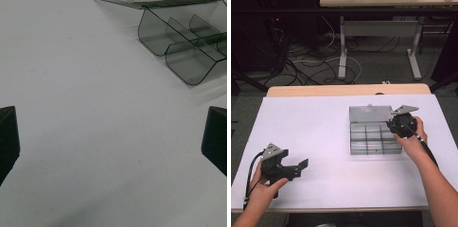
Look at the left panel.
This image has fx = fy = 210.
<question>how far is the spot at pixel (41, 100) from the spot at pixel (165, 174) in real life
A. 26.9 centimeters B. 13.2 centimeters C. 18.8 centimeters</question>
<answer>B</answer>
<question>how far is the spot at pixel (119, 150) from the spot at pixel (163, 117) in real life
A. 11.9 centimeters B. 6.7 centimeters</question>
<answer>B</answer>
<question>how far is the spot at pixel (200, 182) from the spot at pixel (64, 38) in real life
A. 22.8 centimeters B. 11.9 centimeters C. 43.4 centimeters D. 6.3 centimeters</question>
<answer>A</answer>
<question>What's the depth to the spot at pixel (158, 181)?
A. 10.8 centimeters B. 17.3 centimeters</question>
<answer>B</answer>
